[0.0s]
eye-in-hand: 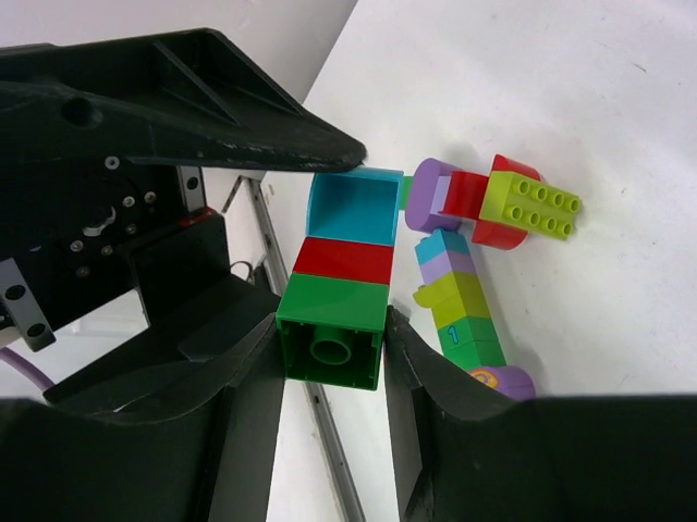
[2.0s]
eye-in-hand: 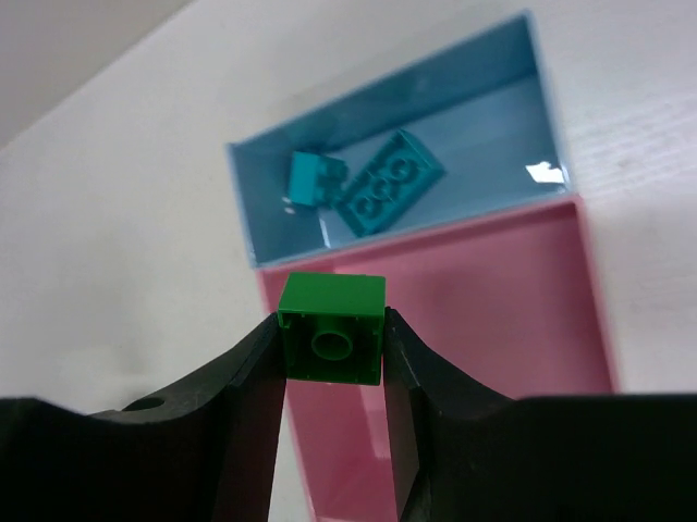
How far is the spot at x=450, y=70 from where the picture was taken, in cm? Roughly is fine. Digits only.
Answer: 20
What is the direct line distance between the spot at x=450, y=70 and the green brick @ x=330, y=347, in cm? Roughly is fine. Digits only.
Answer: 14
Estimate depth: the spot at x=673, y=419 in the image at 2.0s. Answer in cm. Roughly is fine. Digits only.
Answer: 3
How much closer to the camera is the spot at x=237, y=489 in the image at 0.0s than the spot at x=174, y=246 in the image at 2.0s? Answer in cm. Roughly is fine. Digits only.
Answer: 31
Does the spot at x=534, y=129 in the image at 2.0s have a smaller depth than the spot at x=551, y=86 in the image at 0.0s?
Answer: yes
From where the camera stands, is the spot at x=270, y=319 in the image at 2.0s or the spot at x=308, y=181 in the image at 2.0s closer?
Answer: spot at x=270, y=319 in the image at 2.0s
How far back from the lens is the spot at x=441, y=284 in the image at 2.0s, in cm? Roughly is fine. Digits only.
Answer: 26
